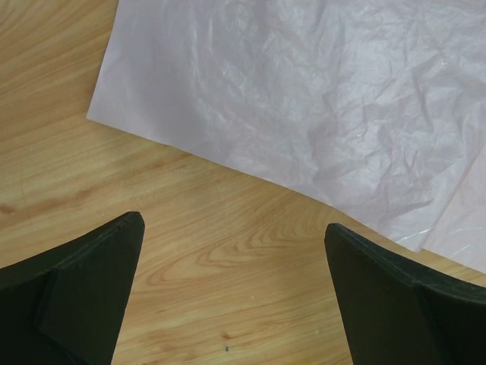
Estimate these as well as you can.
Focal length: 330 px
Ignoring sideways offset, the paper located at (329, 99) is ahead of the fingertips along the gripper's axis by 4 inches.
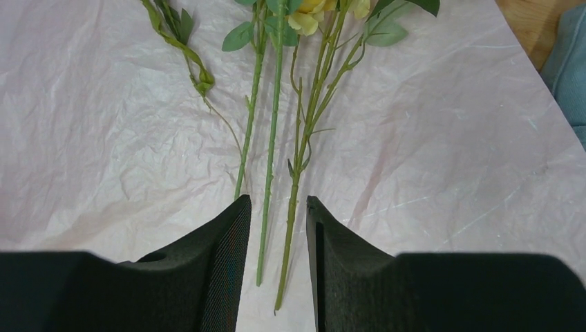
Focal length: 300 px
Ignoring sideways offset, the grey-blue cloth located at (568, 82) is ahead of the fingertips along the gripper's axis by 5 inches.
